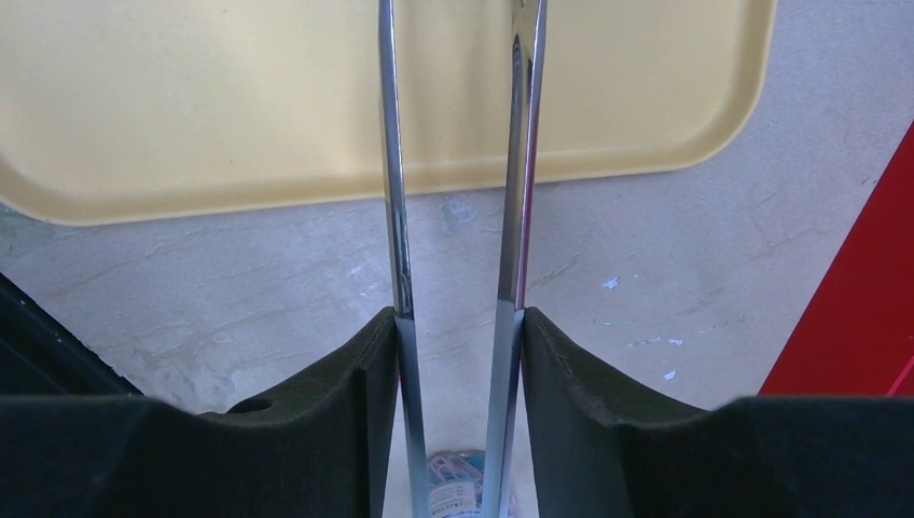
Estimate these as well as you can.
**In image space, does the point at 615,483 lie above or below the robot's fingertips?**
below

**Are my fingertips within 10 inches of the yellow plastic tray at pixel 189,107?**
yes

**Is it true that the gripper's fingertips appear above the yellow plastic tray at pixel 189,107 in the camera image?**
no

